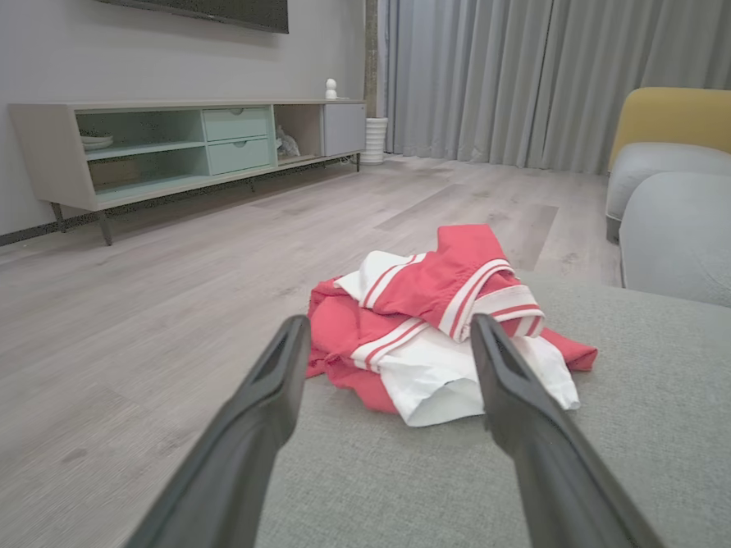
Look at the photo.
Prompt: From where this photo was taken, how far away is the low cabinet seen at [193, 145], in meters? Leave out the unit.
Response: 1.90

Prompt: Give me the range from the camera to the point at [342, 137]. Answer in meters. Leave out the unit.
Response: 2.85

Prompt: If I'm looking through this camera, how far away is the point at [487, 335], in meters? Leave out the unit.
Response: 0.10

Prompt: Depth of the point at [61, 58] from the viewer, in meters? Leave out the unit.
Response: 1.69

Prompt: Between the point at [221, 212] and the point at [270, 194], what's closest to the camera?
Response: point at [221, 212]

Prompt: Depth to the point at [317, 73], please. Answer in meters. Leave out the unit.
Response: 3.04

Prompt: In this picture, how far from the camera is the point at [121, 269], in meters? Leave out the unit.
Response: 1.45

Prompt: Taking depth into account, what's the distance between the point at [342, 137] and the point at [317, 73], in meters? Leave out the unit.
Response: 0.59

